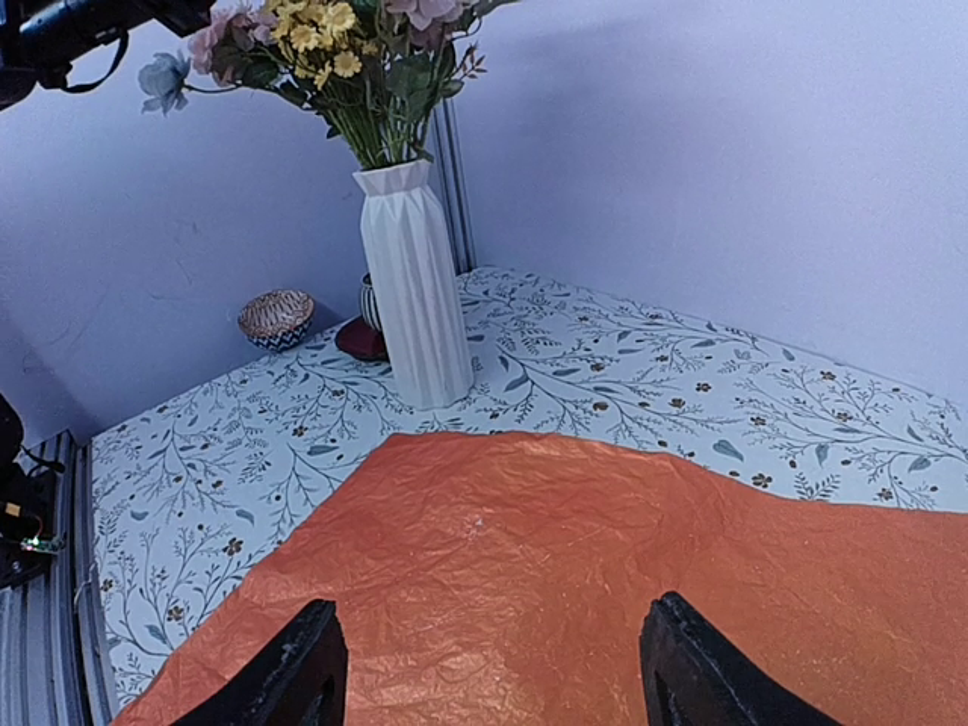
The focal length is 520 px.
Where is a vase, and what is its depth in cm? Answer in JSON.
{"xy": [404, 226], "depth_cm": 43.9}
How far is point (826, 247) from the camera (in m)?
0.448
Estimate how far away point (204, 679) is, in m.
0.254
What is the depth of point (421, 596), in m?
0.304
